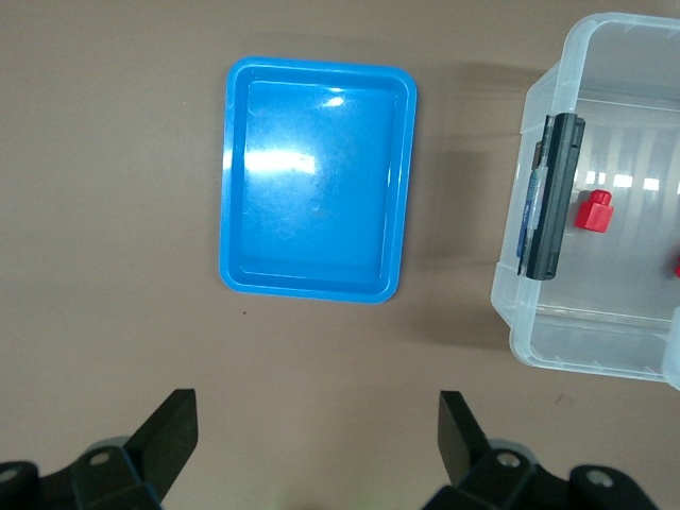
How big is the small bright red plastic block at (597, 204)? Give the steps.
Real size ≈ 5.8 cm
Edge pixels: (589, 230), (602, 190)
Size in pixels = √((602 − 589)² + (230 − 190)²) = 42 px
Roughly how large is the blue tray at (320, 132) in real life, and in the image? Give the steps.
Real size ≈ 33.1 cm
Edge pixels: (305, 296), (324, 62)
Size in pixels = √((324 − 305)² + (296 − 62)²) = 235 px
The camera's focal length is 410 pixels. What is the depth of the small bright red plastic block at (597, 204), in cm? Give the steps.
Depth = focal length × real size ÷ size in pixels = 410 × 5.8 ÷ 42 = 56.6 cm
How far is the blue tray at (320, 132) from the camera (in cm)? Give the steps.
Depth = focal length × real size ÷ size in pixels = 410 × 33.1 ÷ 235 = 57.7 cm
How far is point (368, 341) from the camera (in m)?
0.65
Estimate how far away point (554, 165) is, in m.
0.44
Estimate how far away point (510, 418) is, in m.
0.67
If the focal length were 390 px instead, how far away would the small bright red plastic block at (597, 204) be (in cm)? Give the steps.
Depth = focal length × real size ÷ size in pixels = 390 × 5.8 ÷ 42 = 53.9 cm
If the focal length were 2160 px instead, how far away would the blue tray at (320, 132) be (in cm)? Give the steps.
Depth = focal length × real size ÷ size in pixels = 2160 × 33.1 ÷ 235 = 304.2 cm
